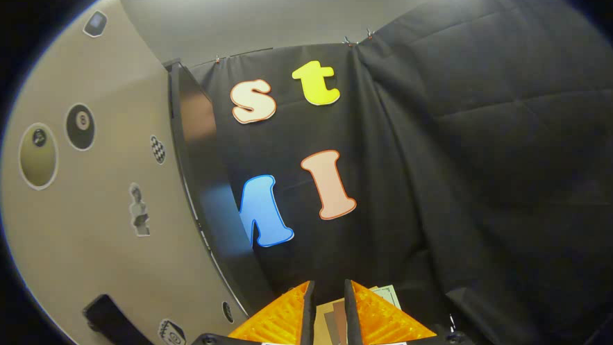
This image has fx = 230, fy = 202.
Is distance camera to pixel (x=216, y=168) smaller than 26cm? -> no
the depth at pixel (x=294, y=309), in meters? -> It's 0.095m away.
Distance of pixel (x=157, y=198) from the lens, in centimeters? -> Maybe 23.5cm.
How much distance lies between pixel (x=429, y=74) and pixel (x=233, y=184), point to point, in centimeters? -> ~96.8cm
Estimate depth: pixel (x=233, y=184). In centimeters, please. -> Pixel (x=233, y=184) sits about 84.9cm away.
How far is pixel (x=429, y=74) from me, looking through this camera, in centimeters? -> It's about 75.8cm away.
